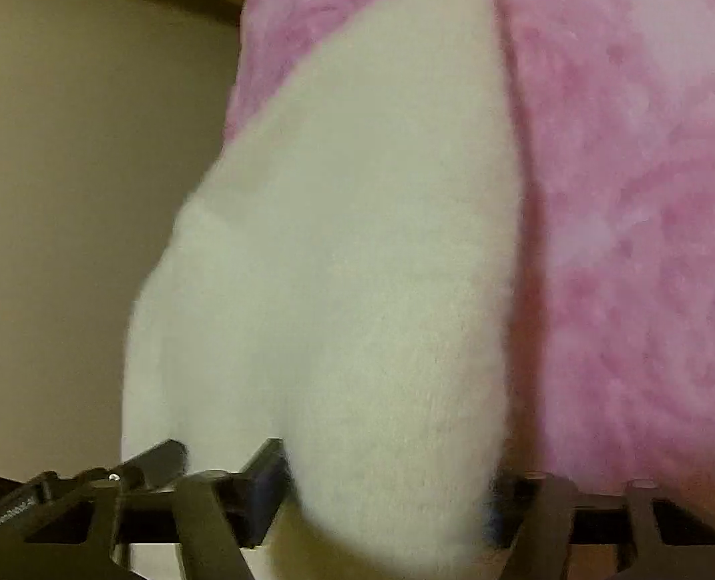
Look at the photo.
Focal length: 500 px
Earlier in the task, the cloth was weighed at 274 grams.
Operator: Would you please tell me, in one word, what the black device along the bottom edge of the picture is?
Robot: Gripper
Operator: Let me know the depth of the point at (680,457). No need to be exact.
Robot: 11 centimetres
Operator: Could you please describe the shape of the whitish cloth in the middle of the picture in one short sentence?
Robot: It is a long, draped shape that narrows toward the top.
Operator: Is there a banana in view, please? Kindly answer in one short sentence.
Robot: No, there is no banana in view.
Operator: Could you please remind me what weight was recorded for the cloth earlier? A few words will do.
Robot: 274 grams
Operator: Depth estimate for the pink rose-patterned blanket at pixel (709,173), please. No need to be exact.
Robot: 11 centimetres
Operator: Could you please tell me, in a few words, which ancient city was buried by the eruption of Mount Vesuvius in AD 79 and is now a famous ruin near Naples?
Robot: Pompeii
